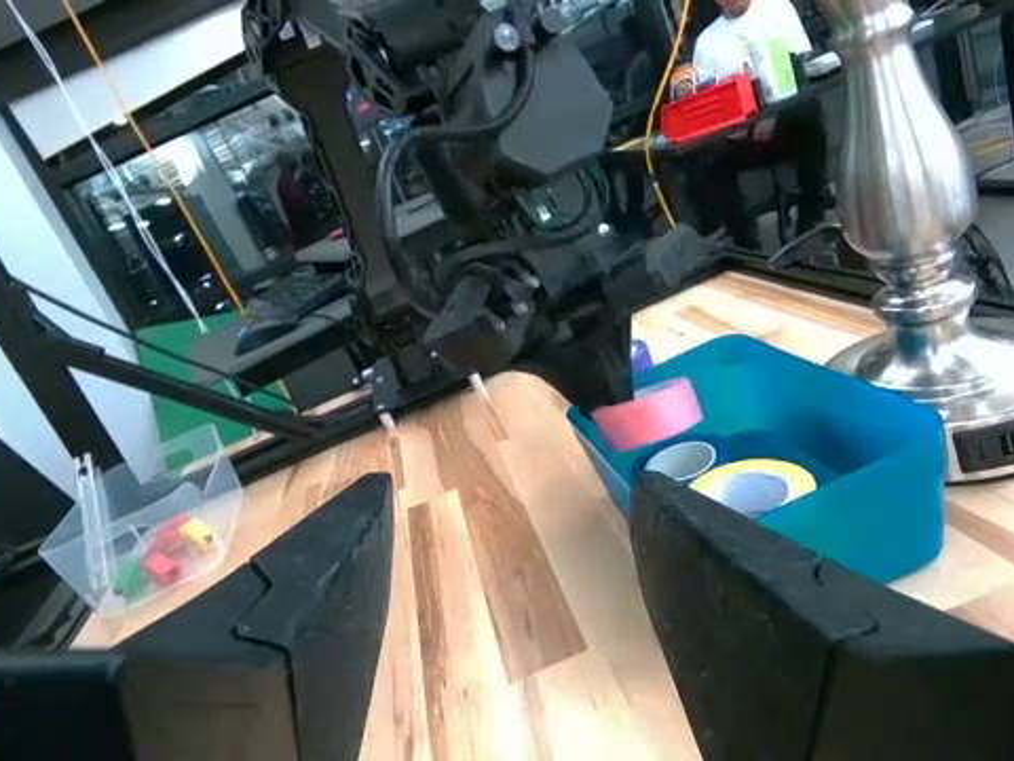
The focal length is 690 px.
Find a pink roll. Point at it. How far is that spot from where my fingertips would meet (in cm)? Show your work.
Where the fingertips would meet: pixel (525, 502), depth ≈ 10.9 cm
Pink roll: pixel (643, 421), depth ≈ 39.7 cm
Forward = object depth - fingertip depth = 39.7 - 10.9 = 28.8 cm
Right of the fingertips ≈ 9.6 cm
Down from the fingertips ≈ 0.3 cm
Distance = sqrt(forward^2 + right^2 + down^2) = sqrt(28.8^2 + 9.6^2 + 0.3^2) = 30.4 cm
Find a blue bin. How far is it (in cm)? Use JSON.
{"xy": [789, 411], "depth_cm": 42.1}
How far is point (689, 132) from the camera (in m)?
2.279
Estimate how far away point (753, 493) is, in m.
0.331
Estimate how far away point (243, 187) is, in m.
3.203
